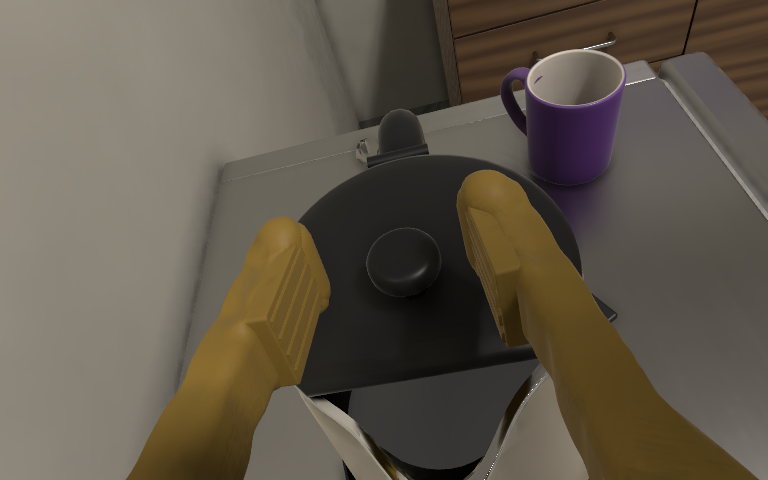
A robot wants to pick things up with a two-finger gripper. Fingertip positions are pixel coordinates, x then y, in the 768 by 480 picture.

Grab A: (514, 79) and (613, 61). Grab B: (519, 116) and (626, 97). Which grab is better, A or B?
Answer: B

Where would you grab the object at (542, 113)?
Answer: [[519, 107], [629, 104]]

